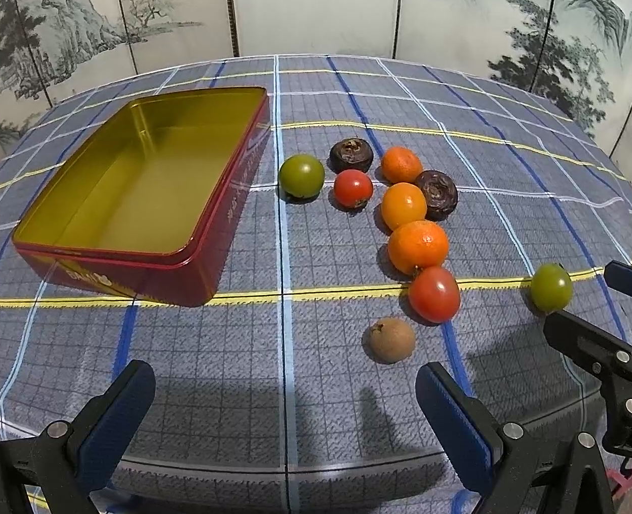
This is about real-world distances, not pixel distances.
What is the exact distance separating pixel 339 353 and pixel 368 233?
9.7 cm

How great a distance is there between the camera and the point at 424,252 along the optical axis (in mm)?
180

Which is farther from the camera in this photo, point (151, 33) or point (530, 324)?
point (151, 33)

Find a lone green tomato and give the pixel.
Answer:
(551, 287)

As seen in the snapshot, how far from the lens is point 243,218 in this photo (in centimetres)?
23.4

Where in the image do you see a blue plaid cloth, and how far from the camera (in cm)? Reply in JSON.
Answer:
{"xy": [283, 410], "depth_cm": 14.7}

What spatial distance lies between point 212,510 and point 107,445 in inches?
3.60

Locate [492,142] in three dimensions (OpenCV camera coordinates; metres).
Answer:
(0.243, -0.156, 0.350)

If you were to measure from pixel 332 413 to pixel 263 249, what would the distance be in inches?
4.74

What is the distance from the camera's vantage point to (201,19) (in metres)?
0.713

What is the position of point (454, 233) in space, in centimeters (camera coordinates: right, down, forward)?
(11.4, -2.0, 23.5)

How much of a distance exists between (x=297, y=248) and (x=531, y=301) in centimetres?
18.8

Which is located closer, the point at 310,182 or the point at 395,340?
the point at 395,340

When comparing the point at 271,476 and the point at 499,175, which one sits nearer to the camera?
the point at 271,476

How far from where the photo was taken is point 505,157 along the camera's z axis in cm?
33.0

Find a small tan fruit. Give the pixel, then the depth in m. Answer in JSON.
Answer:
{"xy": [390, 340], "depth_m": 0.155}

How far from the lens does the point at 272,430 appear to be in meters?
0.138

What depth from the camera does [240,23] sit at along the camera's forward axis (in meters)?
0.710

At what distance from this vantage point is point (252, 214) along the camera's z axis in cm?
23.7

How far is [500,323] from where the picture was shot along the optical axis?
0.185 metres
